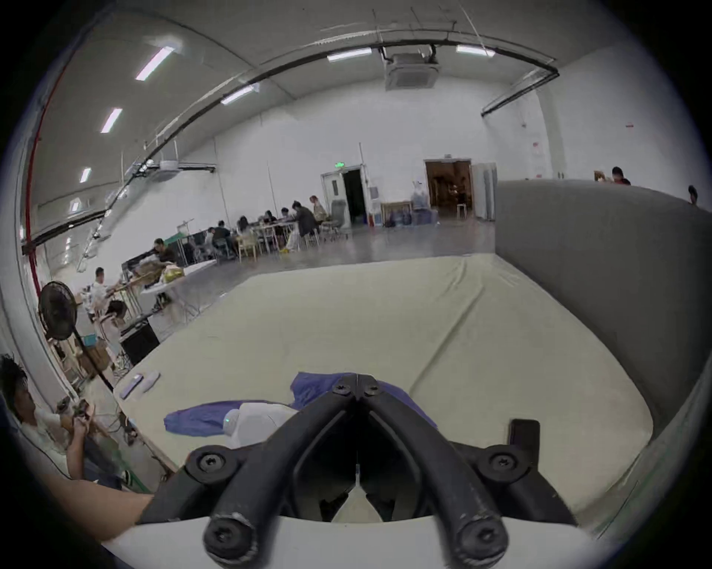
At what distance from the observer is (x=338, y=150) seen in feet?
20.230

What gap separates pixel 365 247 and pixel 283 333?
369.8cm

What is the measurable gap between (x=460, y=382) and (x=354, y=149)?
24.181 ft

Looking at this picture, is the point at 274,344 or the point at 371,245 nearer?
the point at 274,344

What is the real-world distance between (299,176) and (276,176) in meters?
0.919

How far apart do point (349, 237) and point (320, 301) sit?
4.959m

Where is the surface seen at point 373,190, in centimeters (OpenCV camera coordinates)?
(57.7, -314.0, 655.8)

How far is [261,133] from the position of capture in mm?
6116

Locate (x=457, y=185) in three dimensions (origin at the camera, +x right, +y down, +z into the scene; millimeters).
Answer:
(3596, -3551, 6406)

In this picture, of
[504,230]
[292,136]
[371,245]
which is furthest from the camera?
[292,136]

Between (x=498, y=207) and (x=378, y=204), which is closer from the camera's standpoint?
(x=498, y=207)

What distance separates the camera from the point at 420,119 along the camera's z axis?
528.5 cm

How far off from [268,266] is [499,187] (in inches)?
166.63

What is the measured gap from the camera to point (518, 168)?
5.142 m

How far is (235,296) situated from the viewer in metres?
1.316

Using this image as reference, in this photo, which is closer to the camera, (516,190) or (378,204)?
(516,190)

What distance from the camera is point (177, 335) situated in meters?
0.892

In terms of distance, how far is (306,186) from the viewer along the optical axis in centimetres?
679.4

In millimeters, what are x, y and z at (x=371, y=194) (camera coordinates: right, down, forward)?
(529, -3026, 6616)

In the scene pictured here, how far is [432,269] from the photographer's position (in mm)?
1200

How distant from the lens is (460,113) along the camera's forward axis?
16.078 ft

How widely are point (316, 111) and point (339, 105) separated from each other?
0.823 m

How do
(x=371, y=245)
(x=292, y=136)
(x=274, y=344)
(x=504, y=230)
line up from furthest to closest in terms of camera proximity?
(x=292, y=136) > (x=371, y=245) > (x=504, y=230) > (x=274, y=344)
